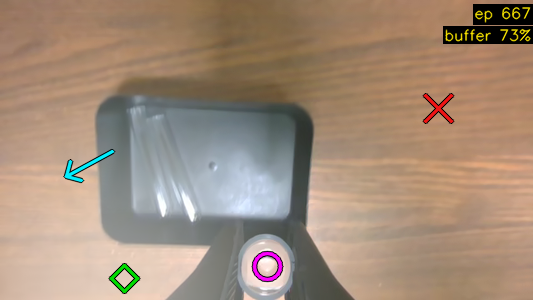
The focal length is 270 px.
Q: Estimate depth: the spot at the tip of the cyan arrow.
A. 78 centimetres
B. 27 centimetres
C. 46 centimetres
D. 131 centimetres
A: B
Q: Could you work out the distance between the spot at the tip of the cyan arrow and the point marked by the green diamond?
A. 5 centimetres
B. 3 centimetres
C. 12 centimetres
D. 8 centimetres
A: C
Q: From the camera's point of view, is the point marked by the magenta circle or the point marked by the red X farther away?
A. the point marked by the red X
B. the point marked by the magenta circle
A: A
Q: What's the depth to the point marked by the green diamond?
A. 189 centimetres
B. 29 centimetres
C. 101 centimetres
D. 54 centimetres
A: B
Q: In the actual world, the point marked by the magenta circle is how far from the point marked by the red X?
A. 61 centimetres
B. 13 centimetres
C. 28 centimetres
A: C
